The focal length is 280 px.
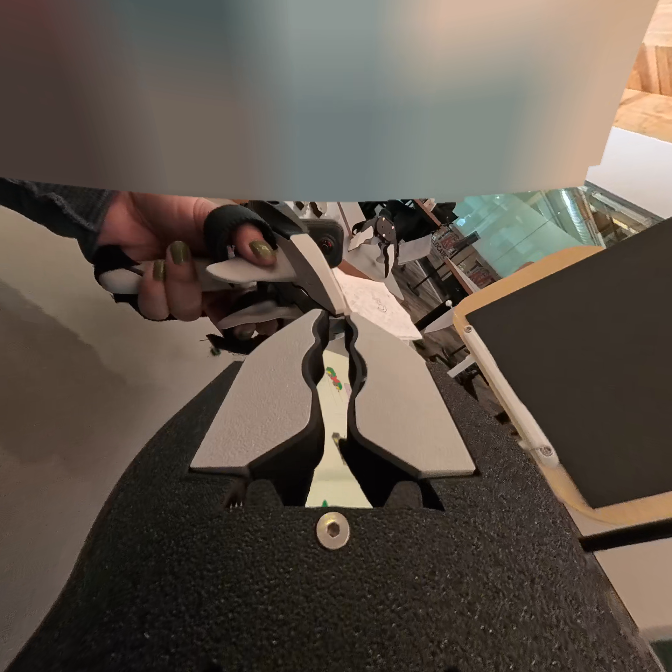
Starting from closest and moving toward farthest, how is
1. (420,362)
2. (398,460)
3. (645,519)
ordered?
1. (398,460)
2. (420,362)
3. (645,519)

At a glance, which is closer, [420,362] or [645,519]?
[420,362]

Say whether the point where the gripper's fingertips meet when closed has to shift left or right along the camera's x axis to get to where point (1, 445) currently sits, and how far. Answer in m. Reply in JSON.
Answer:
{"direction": "left", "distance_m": 0.196}

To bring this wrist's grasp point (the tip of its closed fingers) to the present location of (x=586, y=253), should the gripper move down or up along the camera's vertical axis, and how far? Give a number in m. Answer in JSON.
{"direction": "up", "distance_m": 0.113}

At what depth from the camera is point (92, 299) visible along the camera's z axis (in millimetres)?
250

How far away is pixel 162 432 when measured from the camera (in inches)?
2.77

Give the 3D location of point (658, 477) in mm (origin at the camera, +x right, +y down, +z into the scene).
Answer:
(318, 139, 278)

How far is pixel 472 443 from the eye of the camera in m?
0.07

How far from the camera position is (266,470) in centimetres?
6.4

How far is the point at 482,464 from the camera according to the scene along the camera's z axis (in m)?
0.06

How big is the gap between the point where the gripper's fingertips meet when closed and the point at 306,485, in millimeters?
206

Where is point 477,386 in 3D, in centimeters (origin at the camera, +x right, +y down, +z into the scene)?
(166.5, 59.9, 331.6)

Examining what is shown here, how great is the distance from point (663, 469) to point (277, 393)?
41.0 cm

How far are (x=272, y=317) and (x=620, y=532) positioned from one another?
1.53 meters

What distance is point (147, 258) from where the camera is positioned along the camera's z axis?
0.632 ft

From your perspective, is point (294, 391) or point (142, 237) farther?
point (142, 237)

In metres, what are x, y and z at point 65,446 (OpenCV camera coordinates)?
(-0.175, 0.071, 0.182)

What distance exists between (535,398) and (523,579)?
393 mm

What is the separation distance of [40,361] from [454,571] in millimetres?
277

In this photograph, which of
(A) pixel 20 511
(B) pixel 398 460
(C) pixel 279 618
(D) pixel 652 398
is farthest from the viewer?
(D) pixel 652 398

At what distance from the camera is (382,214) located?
767mm

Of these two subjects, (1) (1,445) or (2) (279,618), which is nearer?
(2) (279,618)

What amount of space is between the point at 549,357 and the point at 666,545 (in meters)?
3.51

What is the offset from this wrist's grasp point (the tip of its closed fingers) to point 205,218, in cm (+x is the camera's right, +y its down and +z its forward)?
(-8.0, -6.2, 3.0)

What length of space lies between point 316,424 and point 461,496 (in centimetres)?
3.6

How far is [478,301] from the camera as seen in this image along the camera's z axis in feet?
1.57

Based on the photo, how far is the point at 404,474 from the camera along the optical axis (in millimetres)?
63
